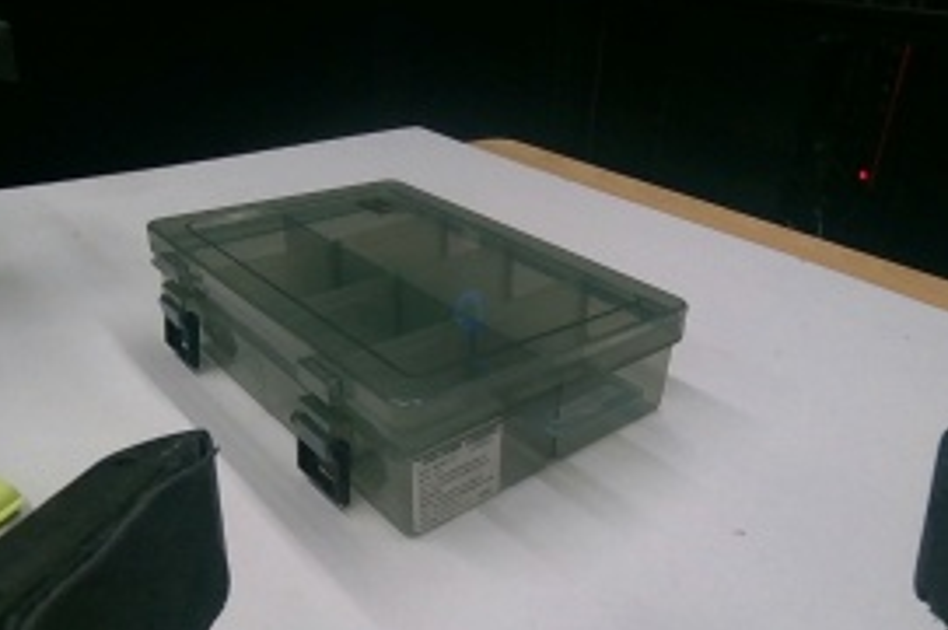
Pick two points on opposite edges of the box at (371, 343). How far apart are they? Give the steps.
Physical span ≈ 19.4 cm
Edge pixels: (155, 254), (595, 437)
Span in pixels = √((595 - 155)² + (437 - 254)²) = 477 px
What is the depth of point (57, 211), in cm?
47.8
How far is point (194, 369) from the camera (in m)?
0.320
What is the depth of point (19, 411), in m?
0.292
